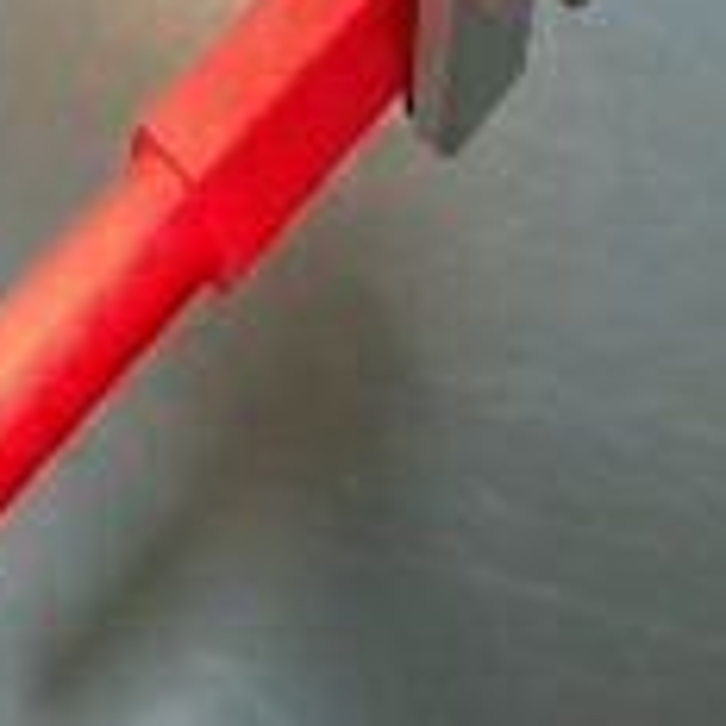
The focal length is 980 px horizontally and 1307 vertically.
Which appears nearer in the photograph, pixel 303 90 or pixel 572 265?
pixel 303 90

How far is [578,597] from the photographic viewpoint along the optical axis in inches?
6.76

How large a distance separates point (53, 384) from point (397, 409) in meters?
0.070

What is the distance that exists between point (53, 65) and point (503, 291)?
10.1 cm

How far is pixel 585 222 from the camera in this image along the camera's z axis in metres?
0.198

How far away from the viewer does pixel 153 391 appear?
0.179 meters

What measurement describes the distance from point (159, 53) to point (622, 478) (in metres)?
0.114

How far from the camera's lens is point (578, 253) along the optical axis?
195 mm

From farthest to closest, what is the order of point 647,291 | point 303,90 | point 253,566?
point 647,291 > point 253,566 > point 303,90

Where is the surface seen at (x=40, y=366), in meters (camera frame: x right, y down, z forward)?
(-0.042, 0.000, 0.128)

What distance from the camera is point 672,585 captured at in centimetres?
17.4

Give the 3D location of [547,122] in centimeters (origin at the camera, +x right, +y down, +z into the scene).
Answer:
(3.9, -3.9, 20.6)

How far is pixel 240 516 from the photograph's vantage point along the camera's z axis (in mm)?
172

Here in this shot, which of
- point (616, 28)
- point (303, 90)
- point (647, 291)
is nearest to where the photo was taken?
point (303, 90)

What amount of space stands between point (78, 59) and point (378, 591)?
10.5 cm

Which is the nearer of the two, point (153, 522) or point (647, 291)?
point (153, 522)

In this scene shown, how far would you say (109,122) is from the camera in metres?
0.198

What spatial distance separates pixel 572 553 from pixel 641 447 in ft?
0.070

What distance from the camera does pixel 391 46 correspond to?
0.144 m

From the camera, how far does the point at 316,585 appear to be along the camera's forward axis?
16.9 cm

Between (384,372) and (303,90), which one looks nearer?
(303,90)

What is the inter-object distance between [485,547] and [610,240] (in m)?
0.056

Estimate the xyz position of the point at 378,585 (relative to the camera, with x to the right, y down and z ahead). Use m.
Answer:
(0.003, 0.028, 0.170)
